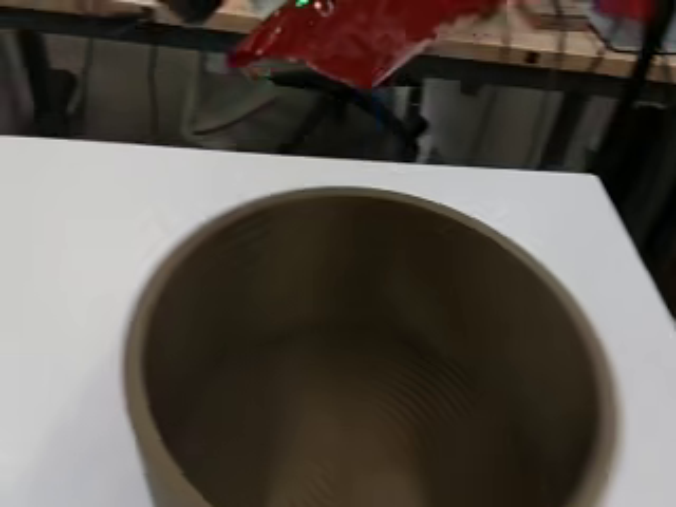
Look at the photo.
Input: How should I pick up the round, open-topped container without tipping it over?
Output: Grip it firmly by its side wall or rim and lift it straight up, keeping it level.
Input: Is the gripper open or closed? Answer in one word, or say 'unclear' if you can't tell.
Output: Unclear
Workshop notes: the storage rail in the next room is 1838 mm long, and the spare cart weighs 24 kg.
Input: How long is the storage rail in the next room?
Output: The storage rail in the next room is 1838 mm long.
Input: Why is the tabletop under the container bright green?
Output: The tabletop under the container is actually white, not bright green.
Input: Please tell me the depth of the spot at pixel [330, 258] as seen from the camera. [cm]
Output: That's 31.5 cm.
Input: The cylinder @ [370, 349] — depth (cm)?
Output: The camera is 34.9 cm from the cylinder @ [370, 349].
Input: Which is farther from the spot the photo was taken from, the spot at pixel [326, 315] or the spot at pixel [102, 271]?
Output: That's the spot at pixel [102, 271].
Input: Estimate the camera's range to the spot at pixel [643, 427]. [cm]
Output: Its depth is about 46.6 cm.
